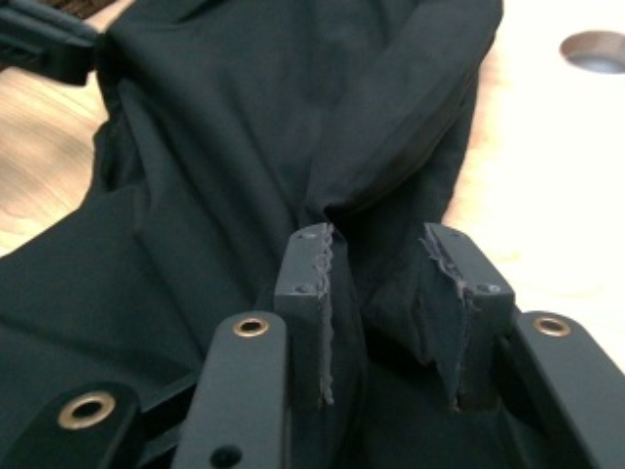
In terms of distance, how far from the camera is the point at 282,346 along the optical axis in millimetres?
66

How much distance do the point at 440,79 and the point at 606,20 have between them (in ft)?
0.536

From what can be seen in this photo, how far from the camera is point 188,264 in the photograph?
0.625 ft

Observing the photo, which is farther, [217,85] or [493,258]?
[217,85]

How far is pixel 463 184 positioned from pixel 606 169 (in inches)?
2.65

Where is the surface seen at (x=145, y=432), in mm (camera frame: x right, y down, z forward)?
(-24, 29, 63)

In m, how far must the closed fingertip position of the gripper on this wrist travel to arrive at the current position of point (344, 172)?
0.062

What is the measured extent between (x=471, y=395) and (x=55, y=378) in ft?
0.555

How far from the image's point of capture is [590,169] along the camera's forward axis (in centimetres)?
19.4

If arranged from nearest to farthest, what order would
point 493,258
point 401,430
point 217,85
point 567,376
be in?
point 567,376 < point 401,430 < point 493,258 < point 217,85

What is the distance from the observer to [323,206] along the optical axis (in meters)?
0.164

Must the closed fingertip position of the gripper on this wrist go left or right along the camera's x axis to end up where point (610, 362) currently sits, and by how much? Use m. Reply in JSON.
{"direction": "right", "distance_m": 0.026}

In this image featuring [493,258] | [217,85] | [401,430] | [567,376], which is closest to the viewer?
[567,376]

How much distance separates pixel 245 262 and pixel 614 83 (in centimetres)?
22.4

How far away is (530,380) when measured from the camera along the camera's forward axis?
2.33 inches

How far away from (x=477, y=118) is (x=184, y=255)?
0.556 ft

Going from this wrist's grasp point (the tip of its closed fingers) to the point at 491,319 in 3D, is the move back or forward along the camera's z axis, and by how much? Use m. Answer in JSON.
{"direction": "back", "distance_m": 0.041}

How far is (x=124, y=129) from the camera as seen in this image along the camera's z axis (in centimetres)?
26.0

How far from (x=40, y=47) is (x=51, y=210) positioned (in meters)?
0.089

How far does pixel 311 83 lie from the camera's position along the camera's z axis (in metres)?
0.244

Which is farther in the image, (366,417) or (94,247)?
(94,247)

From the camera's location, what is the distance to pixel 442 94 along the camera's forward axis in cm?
18.2

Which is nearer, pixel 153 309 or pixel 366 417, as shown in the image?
pixel 366 417

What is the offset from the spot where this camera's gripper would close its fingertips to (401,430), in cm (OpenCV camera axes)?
(1.0, 5.1, 1.1)

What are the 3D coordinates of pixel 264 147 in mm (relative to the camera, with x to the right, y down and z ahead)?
(-24, -44, 218)

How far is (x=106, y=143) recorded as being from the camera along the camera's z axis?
0.263 meters

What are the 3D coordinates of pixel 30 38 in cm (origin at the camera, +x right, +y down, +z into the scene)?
(-13.2, -9.2, 20.7)
